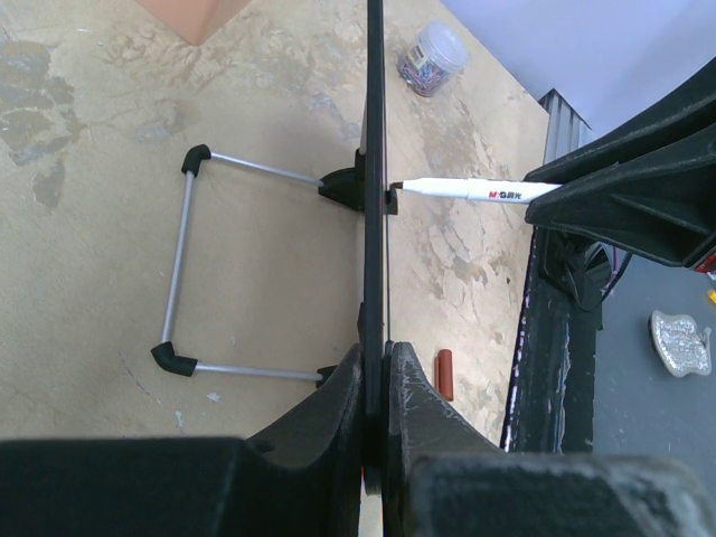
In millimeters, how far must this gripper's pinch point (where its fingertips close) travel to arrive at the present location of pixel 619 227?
141

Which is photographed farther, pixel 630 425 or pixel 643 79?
pixel 643 79

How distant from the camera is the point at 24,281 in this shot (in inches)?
10.46

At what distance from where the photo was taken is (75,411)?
25.4cm

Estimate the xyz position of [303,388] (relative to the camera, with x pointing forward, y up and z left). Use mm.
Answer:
(324, -80, 35)

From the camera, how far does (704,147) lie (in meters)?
0.171

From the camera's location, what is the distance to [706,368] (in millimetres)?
637

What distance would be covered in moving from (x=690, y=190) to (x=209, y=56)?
355 mm

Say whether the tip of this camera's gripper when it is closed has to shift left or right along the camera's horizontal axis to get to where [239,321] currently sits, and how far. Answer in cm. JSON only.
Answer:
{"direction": "left", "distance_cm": 8.4}

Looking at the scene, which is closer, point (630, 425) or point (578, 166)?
point (578, 166)

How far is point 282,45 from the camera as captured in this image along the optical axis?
1.466ft

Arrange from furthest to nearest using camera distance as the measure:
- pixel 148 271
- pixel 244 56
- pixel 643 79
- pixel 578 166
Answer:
1. pixel 643 79
2. pixel 244 56
3. pixel 148 271
4. pixel 578 166

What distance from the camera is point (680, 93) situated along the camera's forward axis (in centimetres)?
18.8

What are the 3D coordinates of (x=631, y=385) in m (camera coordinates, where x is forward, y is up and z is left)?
(0.540, -0.140, -0.328)

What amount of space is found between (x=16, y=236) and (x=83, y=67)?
0.129m

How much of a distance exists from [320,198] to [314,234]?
35 millimetres

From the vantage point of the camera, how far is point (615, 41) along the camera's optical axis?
0.673 meters

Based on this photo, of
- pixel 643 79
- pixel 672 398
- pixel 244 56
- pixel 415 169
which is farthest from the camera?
pixel 643 79

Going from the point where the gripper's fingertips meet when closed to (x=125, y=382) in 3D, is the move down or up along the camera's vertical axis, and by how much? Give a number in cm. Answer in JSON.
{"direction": "down", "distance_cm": 3.5}

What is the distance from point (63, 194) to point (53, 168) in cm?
1.7

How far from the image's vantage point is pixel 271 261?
0.350m

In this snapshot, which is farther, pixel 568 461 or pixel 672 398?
pixel 672 398

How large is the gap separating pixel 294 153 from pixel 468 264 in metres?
0.195

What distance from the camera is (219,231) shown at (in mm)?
338

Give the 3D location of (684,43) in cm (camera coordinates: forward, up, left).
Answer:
(64.4, 32.7, -47.1)

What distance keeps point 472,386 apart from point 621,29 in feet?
1.935

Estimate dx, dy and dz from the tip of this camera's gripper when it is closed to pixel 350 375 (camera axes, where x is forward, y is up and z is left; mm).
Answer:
(-35, 2, 10)
